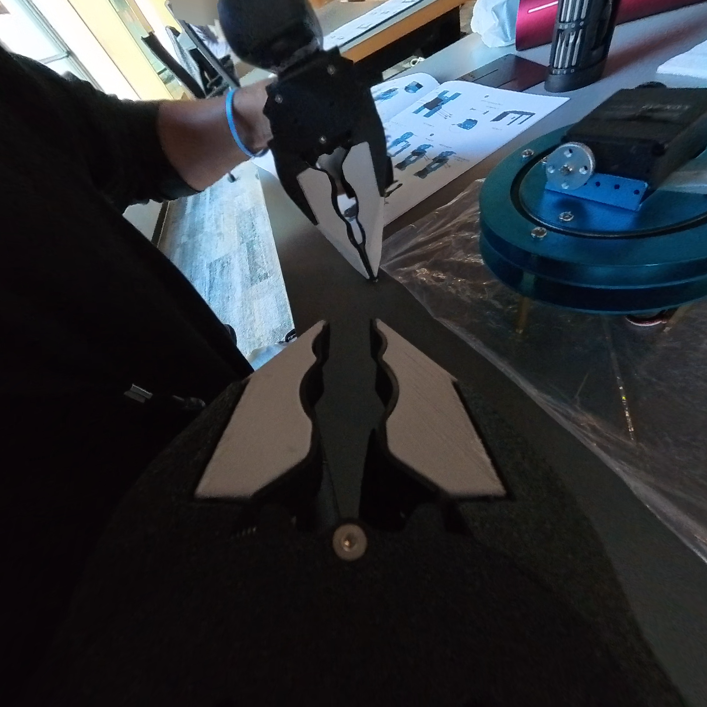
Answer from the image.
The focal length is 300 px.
- How distant is pixel x=551, y=268 from pixel x=679, y=379, in cm? Just the number.
= 9.4
- Which of these two is further from the camera: pixel x=16, y=316, pixel x=122, y=481?
= pixel x=122, y=481
- Is the distance from the camera to pixel x=584, y=108 smaller than the distance from the camera to pixel x=551, y=268? (yes/no)
= no
- Estimate the extra distance from the camera to pixel x=356, y=257 compared with pixel x=679, y=379. Use cm. Just the number.
= 10.4
- Give the depth of pixel x=704, y=108 relative to the camera. Use cm. Just the number.
= 11.1
